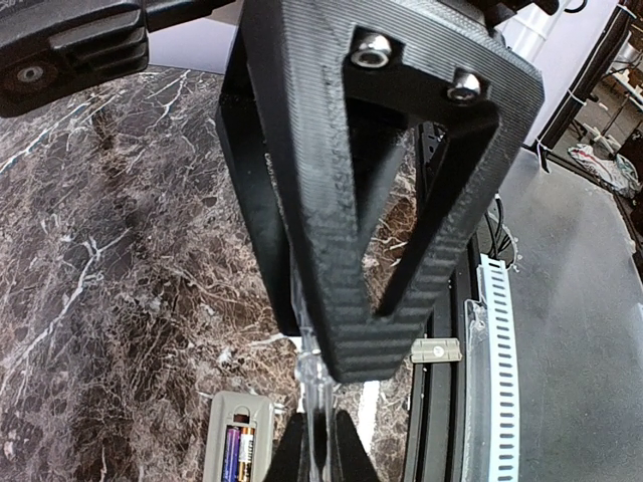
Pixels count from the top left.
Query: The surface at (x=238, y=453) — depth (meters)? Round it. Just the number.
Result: 0.22
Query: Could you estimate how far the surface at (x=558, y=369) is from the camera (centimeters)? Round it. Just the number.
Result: 31
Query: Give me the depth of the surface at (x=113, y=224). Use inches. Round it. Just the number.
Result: 13
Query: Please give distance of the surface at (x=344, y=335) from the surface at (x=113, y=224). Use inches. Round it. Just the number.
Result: 14
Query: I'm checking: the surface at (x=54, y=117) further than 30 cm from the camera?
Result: yep
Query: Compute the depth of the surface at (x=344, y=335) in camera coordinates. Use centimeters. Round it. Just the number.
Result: 6
